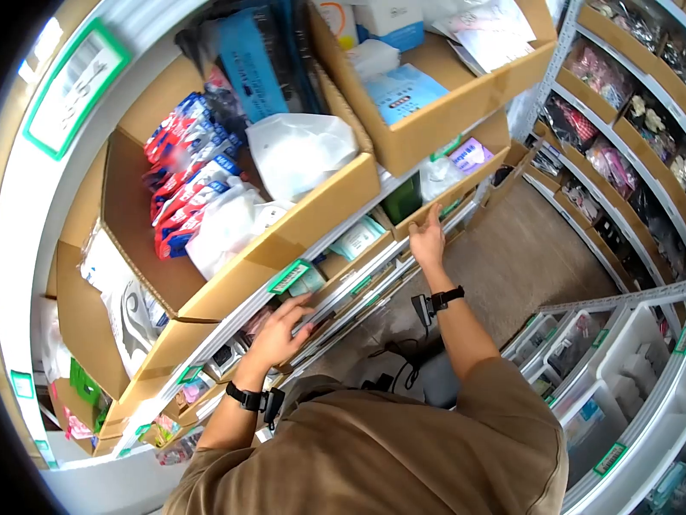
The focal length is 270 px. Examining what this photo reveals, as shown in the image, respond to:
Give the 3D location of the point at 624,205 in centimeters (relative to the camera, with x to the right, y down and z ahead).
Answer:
(142.4, -26.9, 74.3)

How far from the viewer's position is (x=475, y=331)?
16.77 inches

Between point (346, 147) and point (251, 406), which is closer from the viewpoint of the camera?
point (346, 147)

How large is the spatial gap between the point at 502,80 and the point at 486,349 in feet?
1.46

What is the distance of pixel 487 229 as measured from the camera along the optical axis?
1.56 meters

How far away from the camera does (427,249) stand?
1.725ft

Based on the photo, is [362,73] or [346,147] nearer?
[346,147]

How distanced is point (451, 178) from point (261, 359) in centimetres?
59.9

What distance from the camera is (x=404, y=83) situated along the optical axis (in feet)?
1.17

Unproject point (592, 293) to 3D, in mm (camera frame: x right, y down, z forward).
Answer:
(1865, 291, 1318)

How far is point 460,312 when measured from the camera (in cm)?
45.7

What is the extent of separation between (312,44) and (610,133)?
1.25m

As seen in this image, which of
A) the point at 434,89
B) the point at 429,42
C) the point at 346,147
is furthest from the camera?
the point at 429,42

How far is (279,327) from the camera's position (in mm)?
446

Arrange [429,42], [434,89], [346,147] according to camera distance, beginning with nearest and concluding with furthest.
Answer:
1. [346,147]
2. [434,89]
3. [429,42]

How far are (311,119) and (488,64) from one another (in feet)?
0.95

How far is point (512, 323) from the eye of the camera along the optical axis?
4.355ft

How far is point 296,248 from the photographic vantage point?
0.33 meters

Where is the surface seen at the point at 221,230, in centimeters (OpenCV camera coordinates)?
(-14.9, -3.1, 29.7)

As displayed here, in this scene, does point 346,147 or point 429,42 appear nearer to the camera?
point 346,147

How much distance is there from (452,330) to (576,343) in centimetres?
82.9

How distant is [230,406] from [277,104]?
0.45 metres

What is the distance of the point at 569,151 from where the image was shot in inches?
34.79
